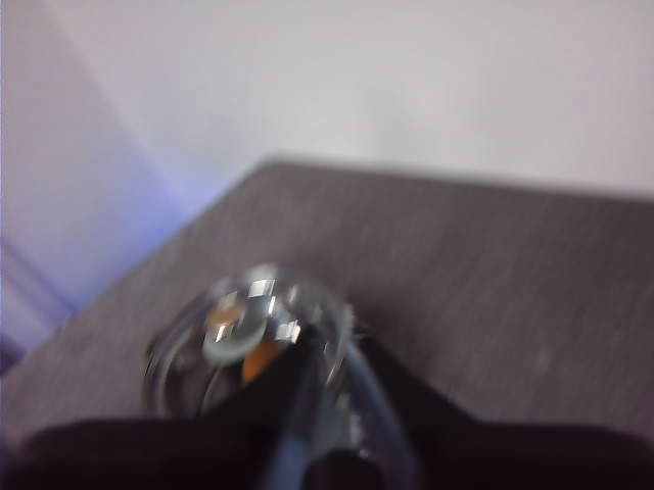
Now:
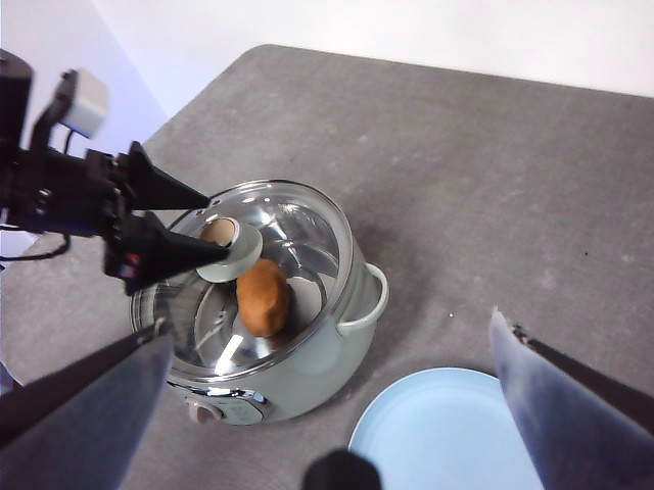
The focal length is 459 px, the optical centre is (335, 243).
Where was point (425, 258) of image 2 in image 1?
[424, 340]
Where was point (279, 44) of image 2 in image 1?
[290, 157]
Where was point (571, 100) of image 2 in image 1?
[550, 198]
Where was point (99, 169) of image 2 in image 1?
moved
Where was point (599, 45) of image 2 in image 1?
[568, 151]
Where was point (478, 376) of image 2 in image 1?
hidden
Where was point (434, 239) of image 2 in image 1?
[432, 322]
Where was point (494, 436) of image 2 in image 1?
out of view
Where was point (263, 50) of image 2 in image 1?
[276, 162]
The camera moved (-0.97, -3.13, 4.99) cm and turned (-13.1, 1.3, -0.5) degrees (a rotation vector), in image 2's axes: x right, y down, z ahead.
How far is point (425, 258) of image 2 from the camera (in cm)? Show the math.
Match in image 1: (424, 340)
Lens distortion: small
With the camera's turn undone = (424, 340) rotated by (13.1, -1.3, 0.5) degrees = (411, 234)
Disparity in y = 234 - 258 = -24 px
Pixels from centre = 234 - 243 = -9 px
Depth = (focal length · move down - pixels from centre · move ahead) / disparity = (459 · (-3.13) - (-9) · 4.99) / (-24) = (-1436.67 - (-44.91)) / (-24) = -1391.76 / (-24) = 58.0 cm
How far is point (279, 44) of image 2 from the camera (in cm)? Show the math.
Match in image 1: (290, 157)
Lens distortion: small
With the camera's turn undone = (290, 157) rotated by (13.1, -1.3, 0.5) degrees = (277, 41)
Disparity in y = 41 - 44 = -3 px, too small to triangulate
Depth by eye ≈ 102.0 cm
